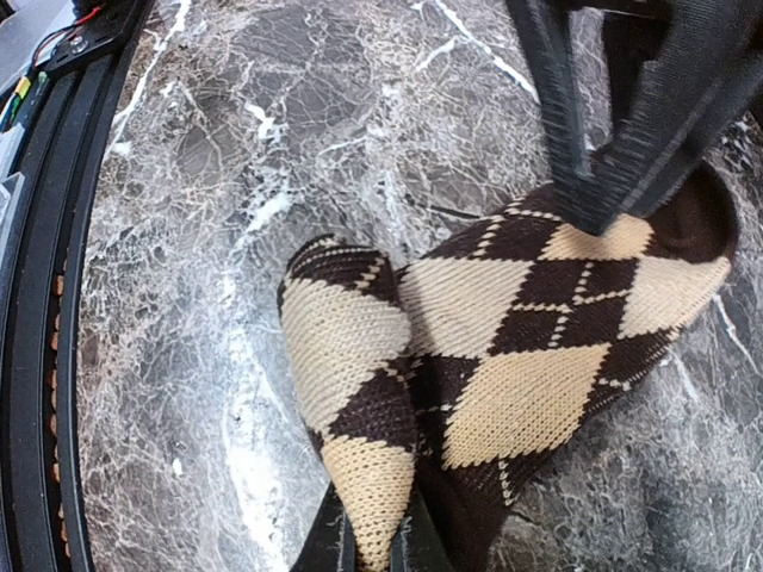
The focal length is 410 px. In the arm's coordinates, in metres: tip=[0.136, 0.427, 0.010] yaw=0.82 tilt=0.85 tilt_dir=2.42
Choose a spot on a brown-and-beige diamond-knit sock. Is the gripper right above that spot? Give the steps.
Brown-and-beige diamond-knit sock: at (475, 356)
Where the gripper would land: (371, 493)
Error right in the image ≈ 0.029 m
Error up in the image ≈ 0.035 m
Image right, in the arm's axes = (cos(yaw), sin(yaw)) = (cos(0.82), sin(0.82)) = (0.682, 0.731)
Image up, in the arm's axes = (-sin(yaw), cos(yaw)) = (-0.731, 0.682)
Move = error right × image right + error up × image up = 0.029 × (0.682, 0.731) + 0.035 × (-0.731, 0.682) = (-0.006, 0.045) m
Goal = tip + move = (0.136, 0.427) + (-0.006, 0.045) = (0.130, 0.472) m
Distance to move = √((-0.006)² + 0.045²) = 0.045 m
Lined up (within 0.02 m)? 0.045 ≥ 0.02, so no
